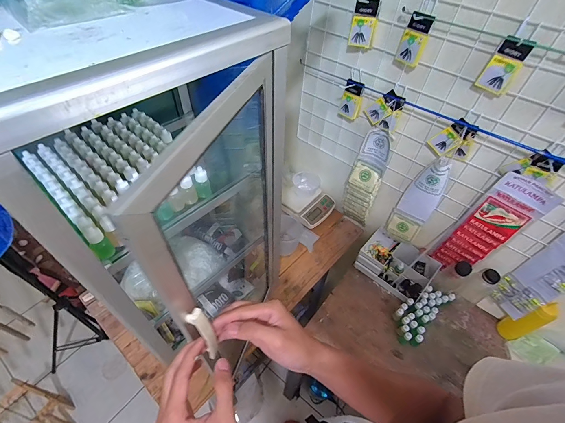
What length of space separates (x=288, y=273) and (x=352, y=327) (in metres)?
0.250

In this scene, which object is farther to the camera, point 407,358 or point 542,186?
point 407,358

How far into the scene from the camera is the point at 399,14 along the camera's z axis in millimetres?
629

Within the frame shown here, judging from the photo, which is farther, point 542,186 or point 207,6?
point 542,186

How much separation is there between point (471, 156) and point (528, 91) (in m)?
0.173

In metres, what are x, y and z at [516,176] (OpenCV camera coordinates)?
(0.510, -0.076, 0.641)

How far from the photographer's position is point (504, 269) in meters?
0.803

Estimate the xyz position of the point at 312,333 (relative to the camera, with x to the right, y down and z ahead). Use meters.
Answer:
(0.089, 0.357, 0.861)

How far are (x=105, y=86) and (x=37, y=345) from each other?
70.52 inches

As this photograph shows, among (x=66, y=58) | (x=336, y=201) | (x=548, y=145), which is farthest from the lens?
(x=336, y=201)

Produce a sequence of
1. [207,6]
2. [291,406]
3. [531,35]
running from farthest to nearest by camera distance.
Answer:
[291,406], [531,35], [207,6]

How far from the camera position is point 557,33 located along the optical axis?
19.16 inches

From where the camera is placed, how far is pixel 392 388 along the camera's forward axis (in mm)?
408

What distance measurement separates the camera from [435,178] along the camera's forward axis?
2.469ft

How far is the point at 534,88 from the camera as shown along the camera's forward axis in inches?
21.40

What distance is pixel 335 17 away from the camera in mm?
708

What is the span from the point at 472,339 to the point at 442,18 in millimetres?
857

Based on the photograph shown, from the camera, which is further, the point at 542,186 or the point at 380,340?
the point at 380,340

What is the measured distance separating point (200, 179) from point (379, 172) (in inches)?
23.23

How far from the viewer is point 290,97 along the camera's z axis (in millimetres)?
927

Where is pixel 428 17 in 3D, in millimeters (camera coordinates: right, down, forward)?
(289, -385, 583)

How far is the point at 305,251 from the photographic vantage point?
3.124ft

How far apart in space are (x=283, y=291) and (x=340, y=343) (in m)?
0.227
